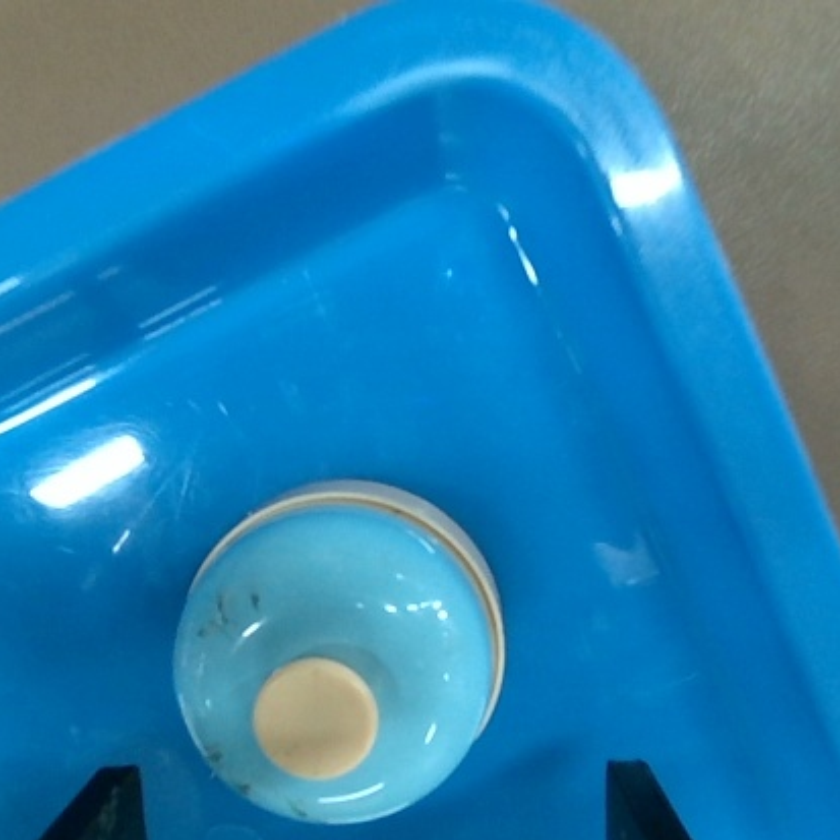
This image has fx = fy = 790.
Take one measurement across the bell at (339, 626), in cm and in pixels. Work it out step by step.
Real size ≈ 6.2 cm
Opposite edges: (339, 483), (339, 822)
Size in pixels = 822 - 483 = 339 px
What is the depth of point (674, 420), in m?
0.132
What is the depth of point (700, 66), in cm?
14.8
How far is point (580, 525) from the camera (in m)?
0.161
